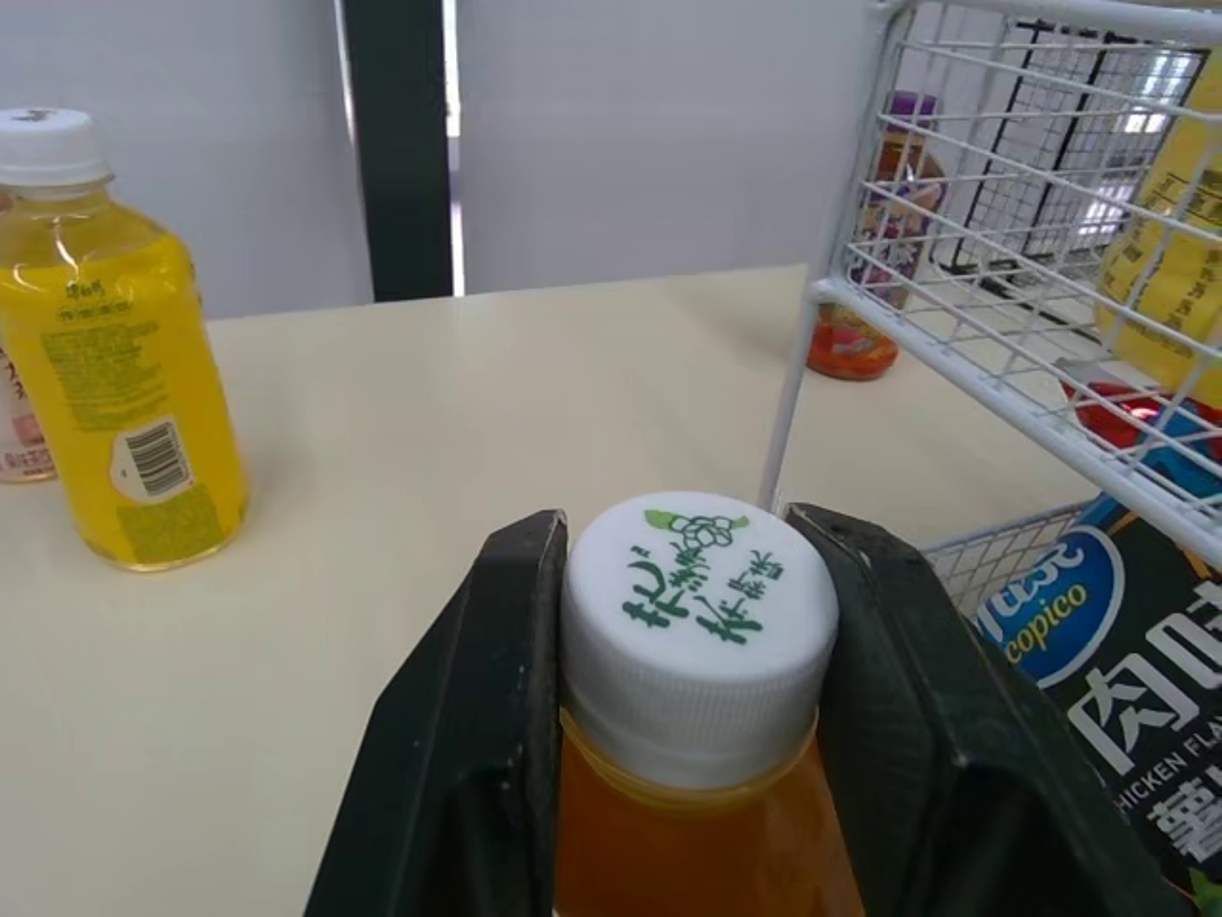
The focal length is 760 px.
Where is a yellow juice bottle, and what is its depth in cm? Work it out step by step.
Location: (104, 333)
Edges: (48, 109), (163, 569)
Apparent size = √((163 - 48)² + (569 - 109)²) = 474 px
Actual size ≈ 16.1 cm
Depth = focal length × actual size / apparent size = 760 × 16.1 / 474 = 25.8 cm
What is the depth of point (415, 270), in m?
0.62
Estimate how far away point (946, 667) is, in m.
0.06
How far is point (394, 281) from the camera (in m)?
0.62
